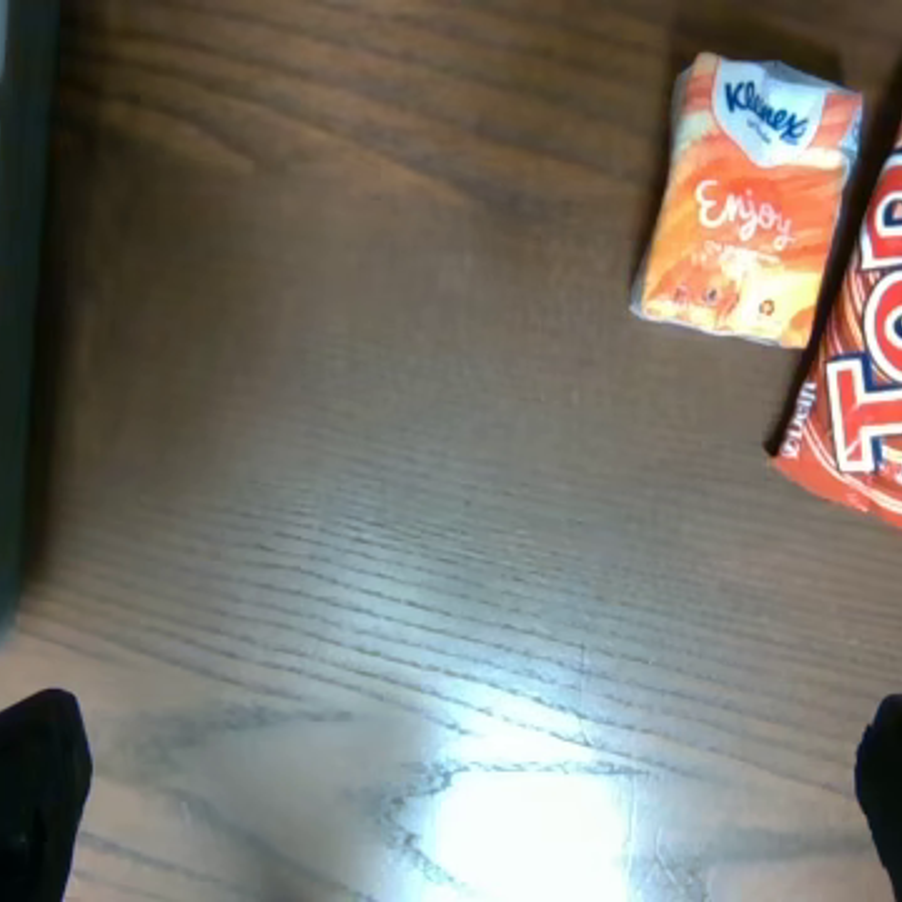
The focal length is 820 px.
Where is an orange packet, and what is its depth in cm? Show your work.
Position in the image: (765, 121)
Edge pixels: (720, 335), (777, 63)
Apparent span = sqrt((777 - 720)**2 + (335 - 63)**2) = 278 px
Physical span ~ 7.7 cm
Depth = focal length * physical span / apparent span = 820 * 7.7 / 278 = 22.7 cm
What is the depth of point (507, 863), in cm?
29.8
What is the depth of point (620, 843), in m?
0.293
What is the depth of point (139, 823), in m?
0.309
